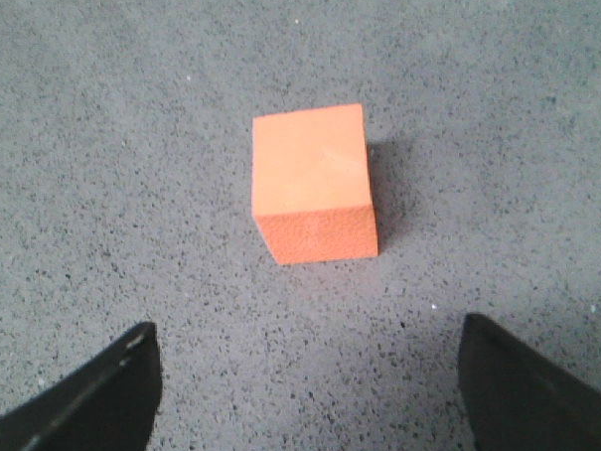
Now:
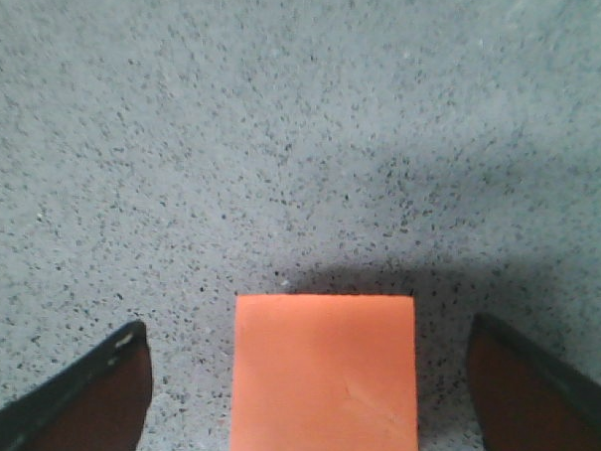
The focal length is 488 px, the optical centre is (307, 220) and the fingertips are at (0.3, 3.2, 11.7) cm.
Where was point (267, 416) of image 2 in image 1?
[274, 172]
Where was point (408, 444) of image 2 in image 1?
[361, 173]
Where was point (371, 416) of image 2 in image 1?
[337, 163]
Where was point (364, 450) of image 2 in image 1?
[334, 180]
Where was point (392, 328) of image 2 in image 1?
[349, 120]
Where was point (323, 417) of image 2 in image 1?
[308, 168]
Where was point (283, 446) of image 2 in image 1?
[284, 184]
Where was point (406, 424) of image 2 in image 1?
[359, 164]
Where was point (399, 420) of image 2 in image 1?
[355, 163]
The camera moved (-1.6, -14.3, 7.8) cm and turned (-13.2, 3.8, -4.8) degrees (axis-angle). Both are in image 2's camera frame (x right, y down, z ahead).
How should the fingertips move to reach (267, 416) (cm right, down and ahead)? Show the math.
In image 1: (274, 172)
Lens distortion: small
Without the rotation = (274, 172) rotated by (13.2, -3.8, 4.8) degrees = (248, 49)
Shift in y = 49 - 416 = -367 px
Pixels from centre = 49 - 220 = -171 px
Depth = (focal length * move down - pixels from centre * move ahead) / shift = (488 * (-14.3) - (-171) * 7.8) / (-367) = (-6978.4 - (-1333.8)) / (-367) = -5644.6 / (-367) = 15.4 cm
Right of the camera = (x - centre x) * depth / focal length = (267 - 307) * 15.4 / 488 = -1.3 cm
Down from the camera = (y - centre y) * depth / focal length = (416 - 220) * 15.4 / 488 = 6.2 cm
Offset = (right, down, depth) - fingertips = (-1.3, 6.2, 15.4) - (0.3, 3.2, 11.7) = (-1.6, 3.0, 3.7) cm
Would closing now pinch that exact spot? no
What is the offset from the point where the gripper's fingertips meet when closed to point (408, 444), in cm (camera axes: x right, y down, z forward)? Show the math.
In image 1: (361, 173)
Lens distortion: small
Without the rotation = (361, 173) rotated by (13.2, -3.8, 4.8) degrees = (339, 59)
Shift in y = 59 - 444 = -385 px
Pixels from centre = 59 - 220 = -161 px
Depth = (focal length * move down - pixels from centre * move ahead) / shift = (488 * (-14.3) - (-161) * 7.8) / (-385) = (-6978.4 - (-1255.8)) / (-385) = -5722.6 / (-385) = 14.9 cm
Right of the camera = (x - centre x) * depth / focal length = (408 - 307) * 14.9 / 488 = 3.1 cm
Down from the camera = (y - centre y) * depth / focal length = (444 - 220) * 14.9 / 488 = 6.8 cm
Offset = (right, down, depth) - fingertips = (3.1, 6.8, 14.9) - (0.3, 3.2, 11.7) = (2.8, 3.6, 3.2) cm
Would closing now pinch that exact spot? no
